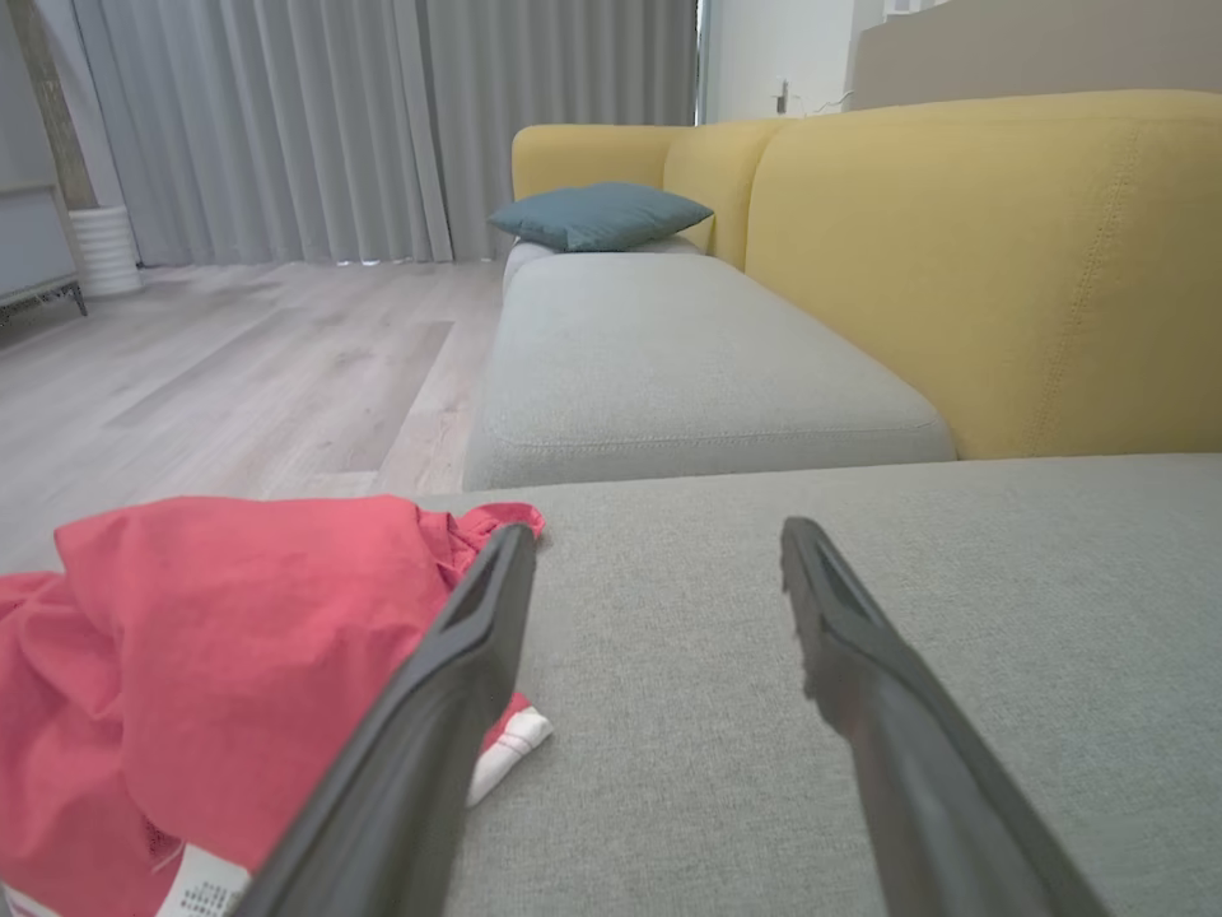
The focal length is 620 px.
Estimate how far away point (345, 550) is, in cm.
29.2
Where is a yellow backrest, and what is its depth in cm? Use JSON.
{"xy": [1053, 246], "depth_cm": 61.9}
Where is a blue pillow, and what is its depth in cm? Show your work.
Location: (611, 214)
Edges: (490, 217), (707, 217)
Size in pixels = 707 − 490 = 217 px
Physical size ≈ 63.1 cm
Depth = focal length × physical size ÷ size in pixels = 620 × 63.1 ÷ 217 = 180.3 cm
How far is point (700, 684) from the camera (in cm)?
29.4
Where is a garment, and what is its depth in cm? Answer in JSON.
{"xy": [102, 715], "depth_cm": 20.8}
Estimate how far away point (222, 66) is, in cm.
296.4
